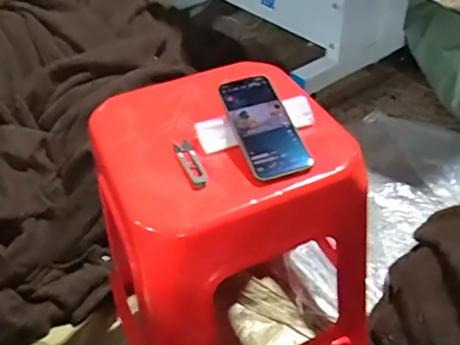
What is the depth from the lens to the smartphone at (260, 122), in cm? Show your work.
Opposite edges: (242, 78), (287, 176)
True span across the line of sight ~ 13.4 cm
Apparent span = sqrt((287 - 242)**2 + (176 - 78)**2) = 108 px
Focal length ~ 490 px
Distance = focal length * true span / apparent span = 490 * 13.4 / 108 = 60.8 cm
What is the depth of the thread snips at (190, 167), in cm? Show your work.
Opposite edges: (181, 144), (202, 187)
True span across the line of sight ~ 6.0 cm
Apparent span = sqrt((202 - 181)**2 + (187 - 144)**2) = 48 px
Distance = focal length * true span / apparent span = 490 * 6.0 / 48 = 61.2 cm
